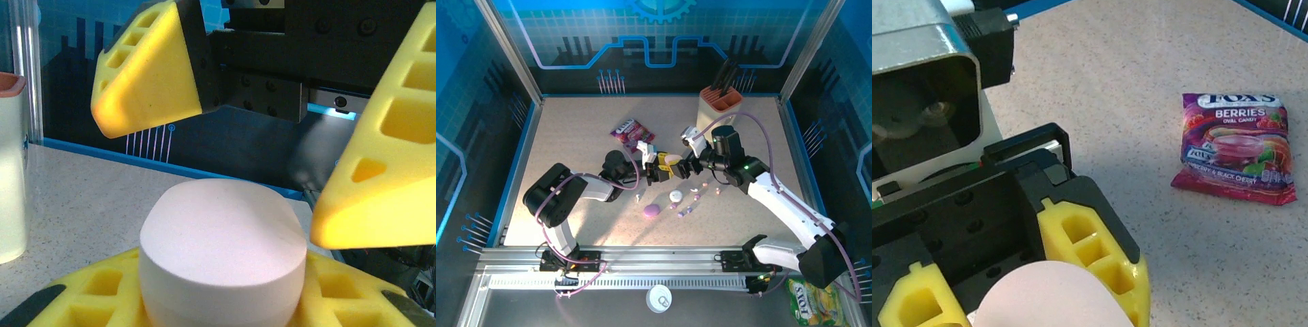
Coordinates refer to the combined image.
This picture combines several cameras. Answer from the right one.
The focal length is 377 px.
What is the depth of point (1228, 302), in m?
0.336
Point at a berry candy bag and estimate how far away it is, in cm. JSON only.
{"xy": [1234, 146], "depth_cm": 39.4}
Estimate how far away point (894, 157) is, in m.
0.102
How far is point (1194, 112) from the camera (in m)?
0.436
